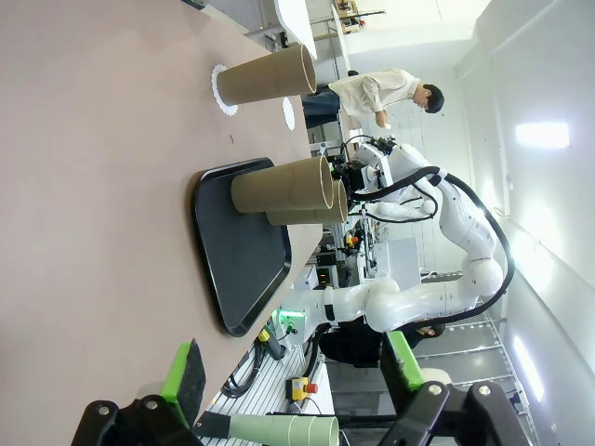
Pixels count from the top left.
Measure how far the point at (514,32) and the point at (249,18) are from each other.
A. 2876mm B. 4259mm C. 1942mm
A
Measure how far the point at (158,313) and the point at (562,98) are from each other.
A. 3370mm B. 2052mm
A
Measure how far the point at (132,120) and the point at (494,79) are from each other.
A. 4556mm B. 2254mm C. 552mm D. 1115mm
A
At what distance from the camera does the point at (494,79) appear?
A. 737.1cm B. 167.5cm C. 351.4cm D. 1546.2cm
C
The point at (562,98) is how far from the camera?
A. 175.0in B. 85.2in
B
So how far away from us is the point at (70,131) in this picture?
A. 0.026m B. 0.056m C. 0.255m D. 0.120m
C
